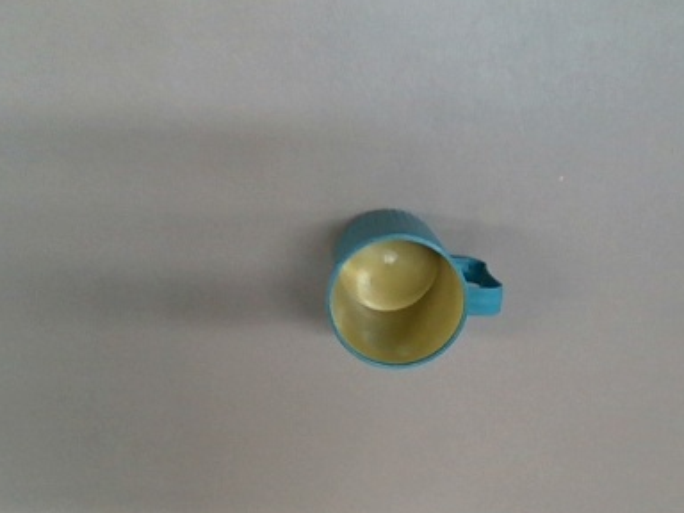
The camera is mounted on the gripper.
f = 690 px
**Question:** Give me the depth of the surface at column 668, row 464. [m] Use a full sentence.
**Answer:** Judging by eye, the surface at column 668, row 464 is 0.518 m from the camera.

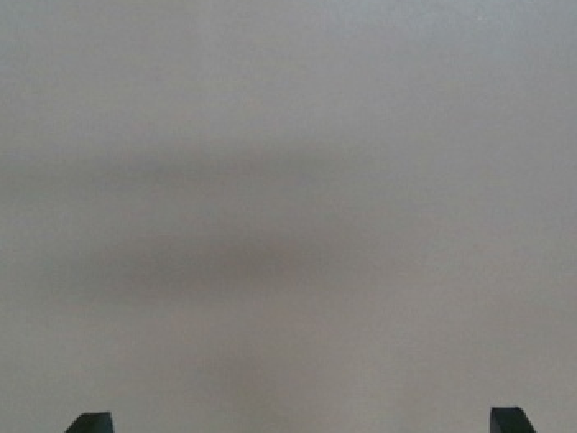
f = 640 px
**Question:** Give me the depth of the surface at column 569, row 158. [m] Use a full sentence.
**Answer:** Judging by eye, the surface at column 569, row 158 is 0.607 m from the camera.

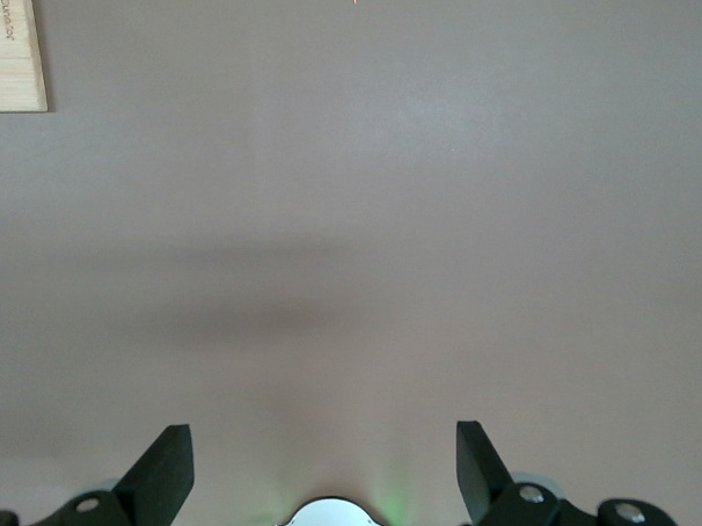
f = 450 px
**Question:** Give me the depth of the surface at column 615, row 313. [m] Use a full sentence.
**Answer:** Judging by eye, the surface at column 615, row 313 is 0.649 m from the camera.

